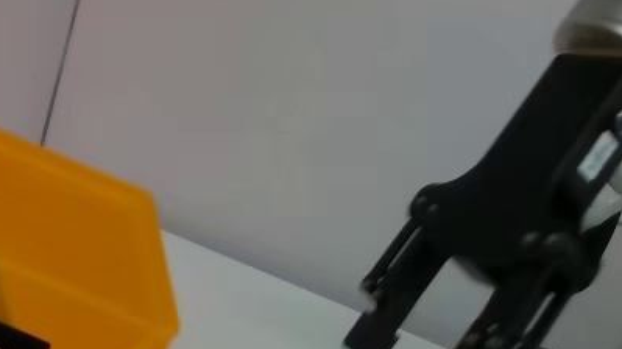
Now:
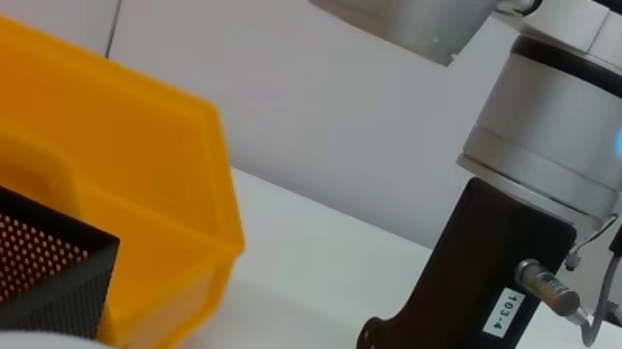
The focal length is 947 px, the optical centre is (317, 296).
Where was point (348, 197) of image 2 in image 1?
[286, 262]
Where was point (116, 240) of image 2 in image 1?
[46, 345]
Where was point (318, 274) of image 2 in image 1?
[255, 345]
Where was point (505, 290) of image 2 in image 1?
moved
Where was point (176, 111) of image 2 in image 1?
[112, 199]
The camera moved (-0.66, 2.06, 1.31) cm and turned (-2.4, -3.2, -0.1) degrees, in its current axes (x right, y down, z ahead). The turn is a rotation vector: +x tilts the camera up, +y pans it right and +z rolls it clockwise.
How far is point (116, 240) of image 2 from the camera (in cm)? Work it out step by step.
In image 1: (46, 345)
Lens distortion: small
With the camera's turn undone = (46, 345) rotated by (2.4, 3.2, 0.1) degrees = (103, 304)
Parallax in y = 304 − 240 = 64 px
Pixels from centre = 304 − 296 = 8 px
Depth = (focal length × move down − pixels from centre × move ahead) / parallax = (947 × 2.06 − 8 × 1.31) / 64 = (1950.82 − 10.48) / 64 = 1940.34 / 64 = 30.3 cm
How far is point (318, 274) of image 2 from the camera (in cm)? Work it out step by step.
In image 1: (255, 345)
Lens distortion: small
With the camera's turn undone = (255, 345) rotated by (2.4, 3.2, 0.1) degrees = (308, 305)
Parallax in y = 305 − 274 = 31 px
Pixels from centre = 305 − 296 = 9 px
Depth = (focal length × move down − pixels from centre × move ahead) / parallax = (947 × 2.06 − 9 × 1.31) / 31 = (1950.82 − 11.79) / 31 = 1939.03 / 31 = 62.5 cm
